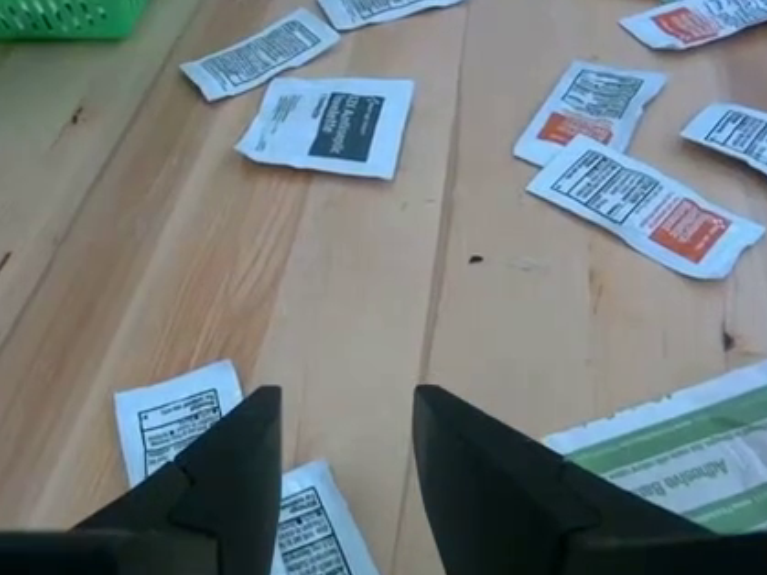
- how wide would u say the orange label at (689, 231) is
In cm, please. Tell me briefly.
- The real-world width of the orange label at (689, 231) is close to 1.5 centimeters.
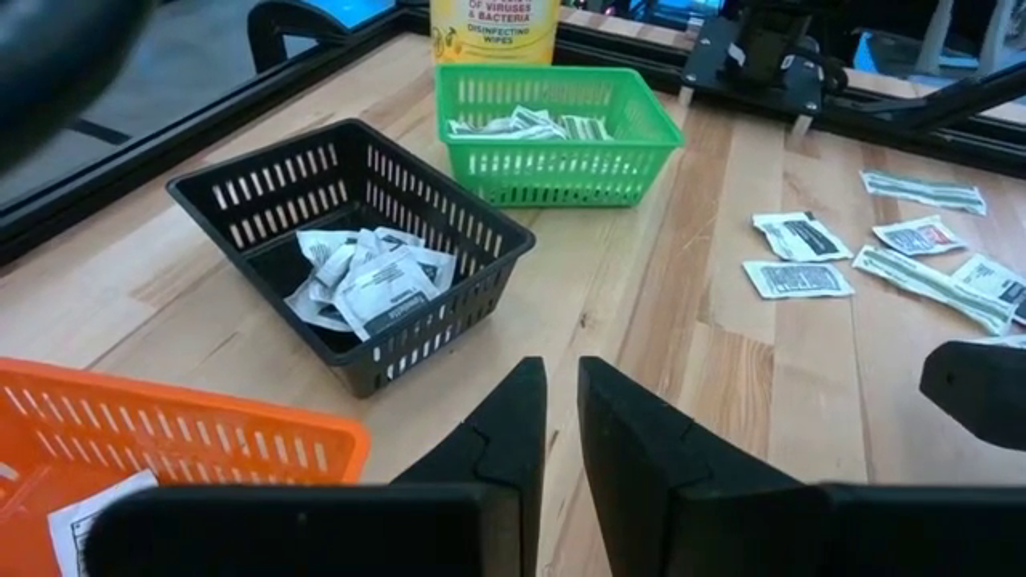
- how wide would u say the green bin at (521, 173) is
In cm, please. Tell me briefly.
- The real-world width of the green bin at (521, 173) is close to 15.3 centimeters.
